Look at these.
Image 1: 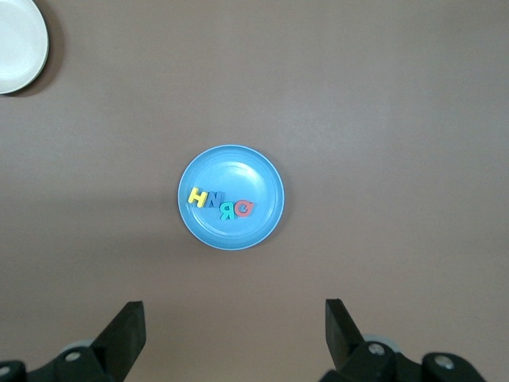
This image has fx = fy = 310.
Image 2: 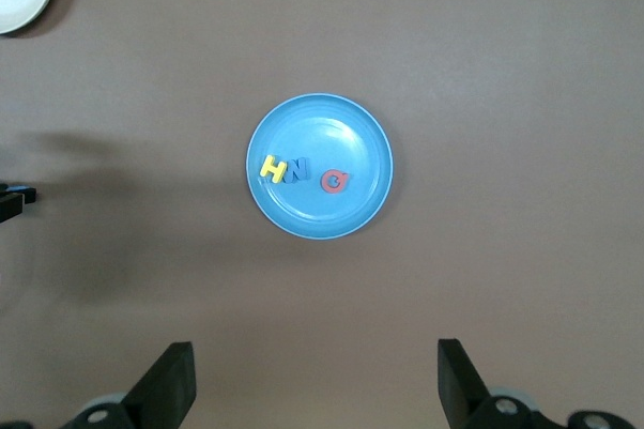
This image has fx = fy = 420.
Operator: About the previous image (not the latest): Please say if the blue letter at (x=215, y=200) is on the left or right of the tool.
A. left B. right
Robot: A.
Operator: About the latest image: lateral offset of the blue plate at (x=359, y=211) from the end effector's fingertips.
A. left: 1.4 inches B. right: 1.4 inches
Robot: B.
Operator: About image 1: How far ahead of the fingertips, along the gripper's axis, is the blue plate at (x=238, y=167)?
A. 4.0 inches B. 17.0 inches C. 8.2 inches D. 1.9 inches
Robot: B.
